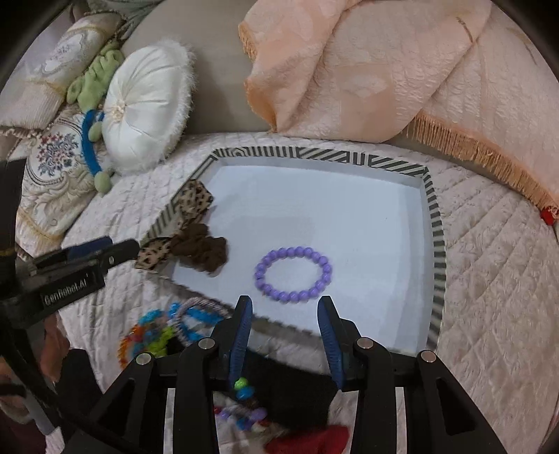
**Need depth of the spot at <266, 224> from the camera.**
25.2 cm

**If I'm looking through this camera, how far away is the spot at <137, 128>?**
35.6 cm

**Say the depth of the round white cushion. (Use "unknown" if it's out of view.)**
33.1 cm

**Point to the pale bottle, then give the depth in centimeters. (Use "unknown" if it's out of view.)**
unknown

